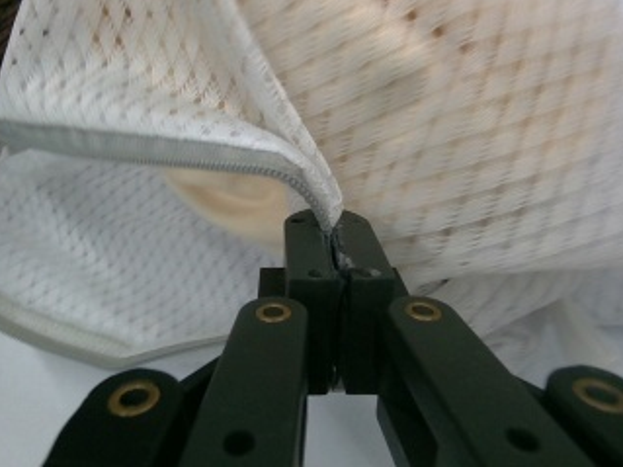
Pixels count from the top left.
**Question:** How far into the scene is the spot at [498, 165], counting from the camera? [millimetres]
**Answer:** 126

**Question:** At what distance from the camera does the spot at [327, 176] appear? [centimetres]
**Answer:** 10

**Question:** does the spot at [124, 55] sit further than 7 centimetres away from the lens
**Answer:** yes

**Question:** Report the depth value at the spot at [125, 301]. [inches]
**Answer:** 7

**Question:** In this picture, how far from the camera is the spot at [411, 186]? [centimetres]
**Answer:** 12

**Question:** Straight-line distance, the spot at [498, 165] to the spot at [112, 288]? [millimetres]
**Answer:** 149

